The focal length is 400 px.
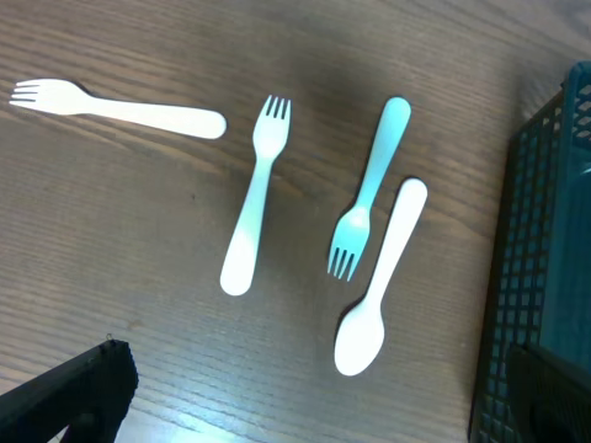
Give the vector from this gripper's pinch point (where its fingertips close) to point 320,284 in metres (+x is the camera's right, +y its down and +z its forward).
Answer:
(0.015, 0.014, 0.206)

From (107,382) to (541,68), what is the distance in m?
0.418

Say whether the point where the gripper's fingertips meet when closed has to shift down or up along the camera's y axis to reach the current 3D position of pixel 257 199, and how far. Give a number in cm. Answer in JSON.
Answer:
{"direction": "up", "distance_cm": 5.0}

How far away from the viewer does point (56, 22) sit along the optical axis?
1.061 feet

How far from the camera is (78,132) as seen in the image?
0.308 meters

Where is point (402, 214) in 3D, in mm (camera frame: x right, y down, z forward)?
(85, -5, 313)

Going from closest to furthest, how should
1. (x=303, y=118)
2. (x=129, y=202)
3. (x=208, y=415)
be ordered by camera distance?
(x=208, y=415) → (x=129, y=202) → (x=303, y=118)

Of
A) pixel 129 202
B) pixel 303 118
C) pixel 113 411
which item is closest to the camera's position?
pixel 113 411

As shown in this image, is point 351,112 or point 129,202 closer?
point 129,202

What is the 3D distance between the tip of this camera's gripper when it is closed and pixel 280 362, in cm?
20.5

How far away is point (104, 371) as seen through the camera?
8.8 centimetres

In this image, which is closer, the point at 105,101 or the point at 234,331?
the point at 234,331

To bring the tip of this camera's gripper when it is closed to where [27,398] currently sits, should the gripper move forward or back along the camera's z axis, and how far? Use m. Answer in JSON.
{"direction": "back", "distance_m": 0.026}

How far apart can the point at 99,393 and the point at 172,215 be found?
0.737ft

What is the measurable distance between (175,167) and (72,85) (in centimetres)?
10.0

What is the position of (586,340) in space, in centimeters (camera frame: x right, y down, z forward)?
(23.3, 9.5, 30.5)

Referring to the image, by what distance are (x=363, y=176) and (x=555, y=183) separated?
13.4 cm

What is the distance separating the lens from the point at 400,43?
34.7 cm

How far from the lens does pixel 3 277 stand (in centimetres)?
28.5

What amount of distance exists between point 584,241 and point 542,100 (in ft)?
0.432

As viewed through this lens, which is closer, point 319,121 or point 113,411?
point 113,411

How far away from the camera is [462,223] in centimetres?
32.0

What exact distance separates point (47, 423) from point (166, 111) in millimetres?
276

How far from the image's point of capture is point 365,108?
1.090ft

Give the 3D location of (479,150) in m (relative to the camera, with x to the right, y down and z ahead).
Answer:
(0.158, -0.061, 0.334)

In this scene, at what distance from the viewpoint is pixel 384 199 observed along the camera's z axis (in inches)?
12.52

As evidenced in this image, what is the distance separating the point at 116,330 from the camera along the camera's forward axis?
0.932 feet
